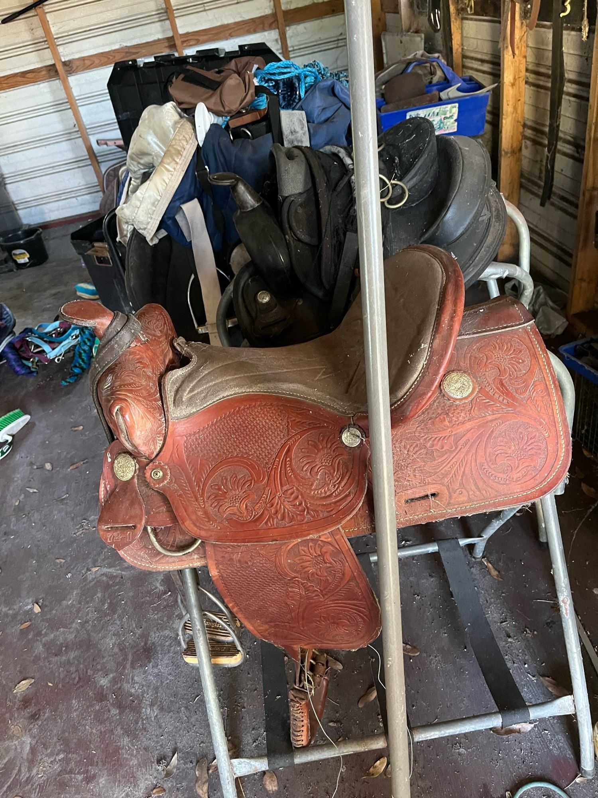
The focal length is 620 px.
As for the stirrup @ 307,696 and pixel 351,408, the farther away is the stirrup @ 307,696.
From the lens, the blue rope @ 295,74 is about 170.7 centimetres away.
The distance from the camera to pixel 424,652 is 112.4 centimetres.
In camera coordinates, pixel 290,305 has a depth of 115.8 centimetres.
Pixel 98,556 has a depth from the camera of 144.8 centimetres.
